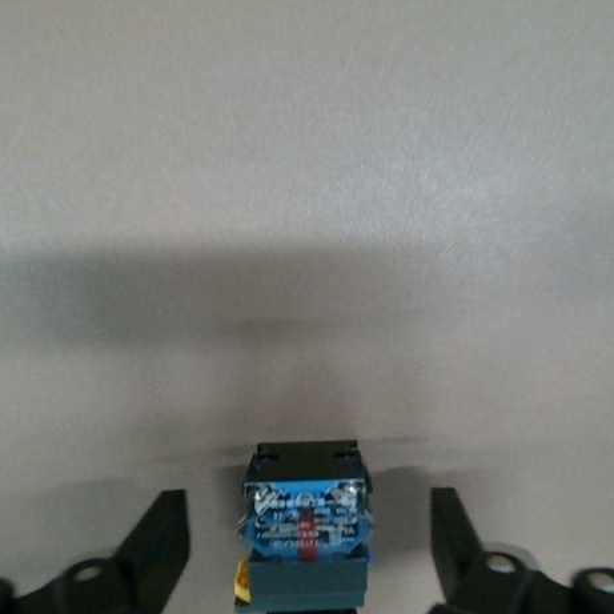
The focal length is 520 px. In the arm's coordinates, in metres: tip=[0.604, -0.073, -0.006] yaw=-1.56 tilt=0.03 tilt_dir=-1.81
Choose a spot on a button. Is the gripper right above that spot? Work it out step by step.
Button: pixel (303, 524)
Going straight down, the gripper lands at: (308, 506)
Gap right in the picture ≈ 0.000 m
Gap up in the picture ≈ 0.010 m (measured in the arm's xy plane; from this camera angle, the point appears below the landing spot)
Picture right, in the arm's axes = (cos(yaw), sin(yaw)) = (cos(-1.56), sin(-1.56)) = (0.011, -1.000)
Picture up, in the arm's axes = (-sin(yaw), cos(yaw)) = (1.000, 0.011)
Move = gap right · picture right + gap up · picture up = 0.000 · (0.011, -1.000) + 0.010 · (1.000, 0.011) = (0.010, 0.000) m
New position = tip + move = (0.604, -0.073) + (0.010, 0.000) = (0.614, -0.073) m
Distance to move = √(0.010² + 0.000²) = 0.010 m
Lined up (within 0.02 m)? 0.010 < 0.02, so yes
